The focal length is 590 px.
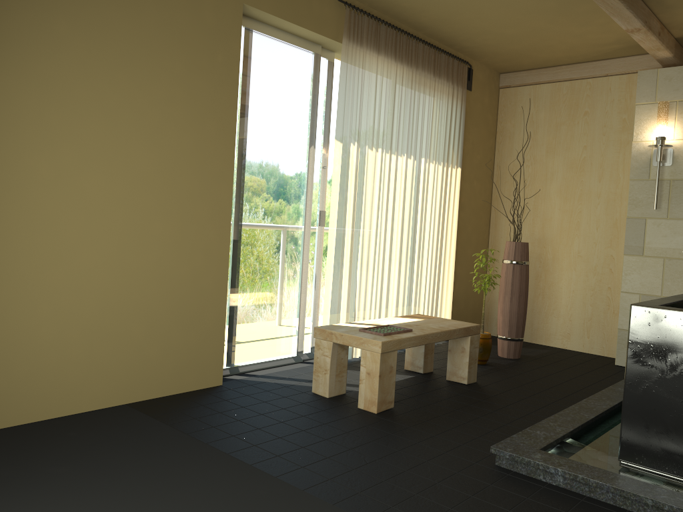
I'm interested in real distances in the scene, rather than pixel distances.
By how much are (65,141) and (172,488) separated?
168 centimetres

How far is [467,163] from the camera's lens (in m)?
5.63

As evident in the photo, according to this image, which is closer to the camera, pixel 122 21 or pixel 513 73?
pixel 122 21

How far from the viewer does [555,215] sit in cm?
559

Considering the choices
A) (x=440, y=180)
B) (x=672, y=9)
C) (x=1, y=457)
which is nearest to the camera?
(x=1, y=457)

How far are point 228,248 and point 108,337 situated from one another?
0.87 metres

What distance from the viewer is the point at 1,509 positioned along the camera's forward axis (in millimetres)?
1985

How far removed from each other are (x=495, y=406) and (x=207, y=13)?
9.30 feet

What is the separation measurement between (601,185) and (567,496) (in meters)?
3.65

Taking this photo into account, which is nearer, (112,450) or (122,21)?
(112,450)

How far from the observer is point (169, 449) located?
2583 millimetres

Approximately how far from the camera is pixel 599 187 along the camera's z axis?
210 inches

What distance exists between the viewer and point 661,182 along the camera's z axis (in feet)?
15.4

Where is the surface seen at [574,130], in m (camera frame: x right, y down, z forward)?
(2.16, -1.08, 5.49)

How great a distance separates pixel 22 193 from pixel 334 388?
196cm

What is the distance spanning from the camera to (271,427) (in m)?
2.92

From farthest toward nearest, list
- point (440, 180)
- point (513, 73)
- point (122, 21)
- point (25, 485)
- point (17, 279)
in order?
point (513, 73)
point (440, 180)
point (122, 21)
point (17, 279)
point (25, 485)

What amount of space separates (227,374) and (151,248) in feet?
3.57

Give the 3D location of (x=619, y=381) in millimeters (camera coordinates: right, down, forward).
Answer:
(2052, 990, 4368)

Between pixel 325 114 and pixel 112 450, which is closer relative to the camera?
pixel 112 450

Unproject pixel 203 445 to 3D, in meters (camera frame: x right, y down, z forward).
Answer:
(-0.62, 0.89, 2.64)

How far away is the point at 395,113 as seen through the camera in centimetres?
467

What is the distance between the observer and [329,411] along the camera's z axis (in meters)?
3.24
